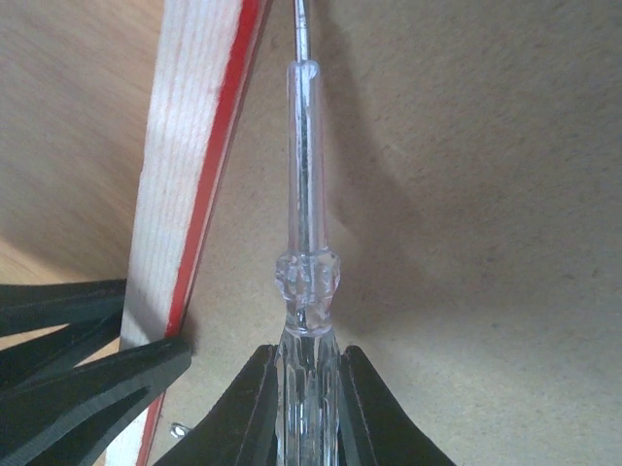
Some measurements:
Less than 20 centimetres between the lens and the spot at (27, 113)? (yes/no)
yes
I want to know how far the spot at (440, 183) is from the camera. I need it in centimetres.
8.0
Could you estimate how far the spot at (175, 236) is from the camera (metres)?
0.103
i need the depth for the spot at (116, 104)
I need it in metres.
0.107
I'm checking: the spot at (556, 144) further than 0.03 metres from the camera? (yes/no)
yes
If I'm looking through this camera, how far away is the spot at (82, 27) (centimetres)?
9.9
